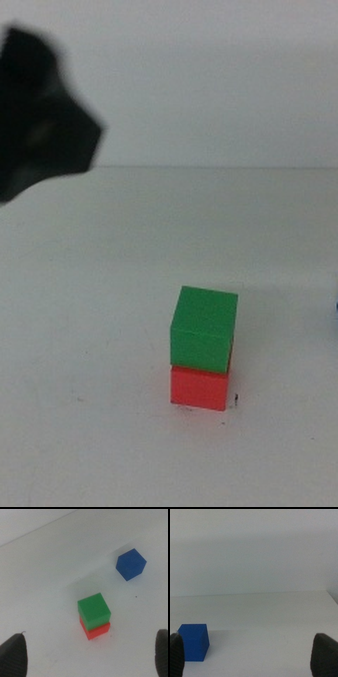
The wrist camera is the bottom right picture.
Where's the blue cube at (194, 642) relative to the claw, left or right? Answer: left
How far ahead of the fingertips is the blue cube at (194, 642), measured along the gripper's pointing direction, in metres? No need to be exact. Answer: 0.22 metres along the approach axis.
